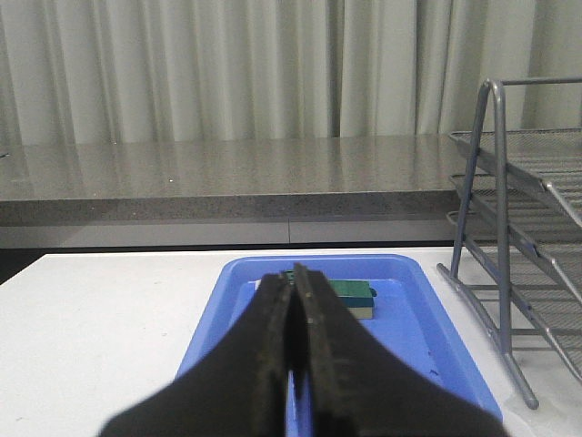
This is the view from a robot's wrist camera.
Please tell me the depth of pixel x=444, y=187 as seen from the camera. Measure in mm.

716 millimetres.

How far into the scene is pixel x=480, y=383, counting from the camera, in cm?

Around 36.6 centimetres.

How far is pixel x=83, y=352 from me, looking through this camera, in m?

Looks like 0.488 metres.

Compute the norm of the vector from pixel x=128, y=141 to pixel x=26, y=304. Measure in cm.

76.6 centimetres

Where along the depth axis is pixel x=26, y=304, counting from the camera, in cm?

60.0 centimetres.

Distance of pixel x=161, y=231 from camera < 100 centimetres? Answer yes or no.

Yes

